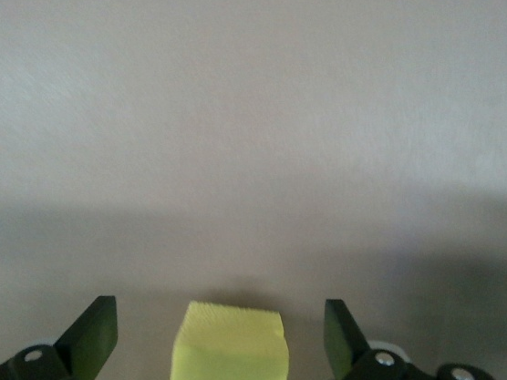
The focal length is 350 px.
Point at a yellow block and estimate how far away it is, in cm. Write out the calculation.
Position in the image: (228, 351)
Opposite edges: (173, 349), (288, 349)
Size in pixels = 288 - 173 = 115 px
True size ≈ 5.8 cm
Distance from the camera = focal length * true size / size in pixels = 350 * 5.8 / 115 = 17.7 cm
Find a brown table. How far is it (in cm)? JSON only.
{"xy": [241, 97], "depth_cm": 22.8}
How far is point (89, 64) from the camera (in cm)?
22.8
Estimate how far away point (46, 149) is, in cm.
22.9
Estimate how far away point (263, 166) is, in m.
0.228
